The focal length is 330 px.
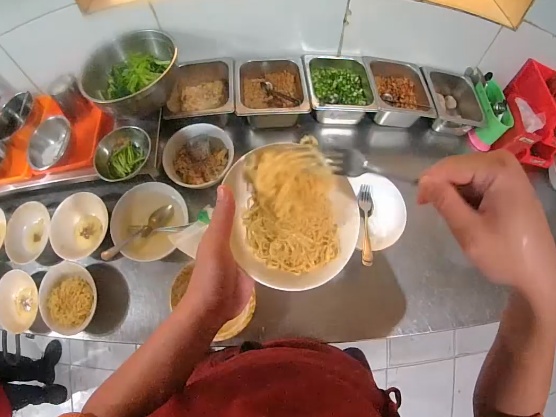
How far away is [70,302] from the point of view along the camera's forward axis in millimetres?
568

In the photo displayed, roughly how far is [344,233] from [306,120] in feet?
1.682

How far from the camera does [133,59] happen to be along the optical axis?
2.114ft

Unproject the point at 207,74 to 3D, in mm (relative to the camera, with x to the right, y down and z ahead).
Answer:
(-168, -347, 774)

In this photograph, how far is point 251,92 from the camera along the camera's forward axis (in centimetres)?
75.8

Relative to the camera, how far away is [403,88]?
0.773 meters

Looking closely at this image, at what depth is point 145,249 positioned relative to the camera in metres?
0.644

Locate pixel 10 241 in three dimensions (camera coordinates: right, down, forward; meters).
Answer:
(-0.666, 0.063, 0.615)

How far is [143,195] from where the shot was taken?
2.300 feet

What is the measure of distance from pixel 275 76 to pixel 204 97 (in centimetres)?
18.4

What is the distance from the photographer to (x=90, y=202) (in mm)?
670

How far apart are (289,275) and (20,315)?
0.690 meters

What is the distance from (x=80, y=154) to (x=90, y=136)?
0.157 ft

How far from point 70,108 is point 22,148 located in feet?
0.552

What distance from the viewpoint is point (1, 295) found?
561 mm

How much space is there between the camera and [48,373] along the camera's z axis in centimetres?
121.2

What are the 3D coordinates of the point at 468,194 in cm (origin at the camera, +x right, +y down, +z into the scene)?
(13.4, -1.4, 20.2)
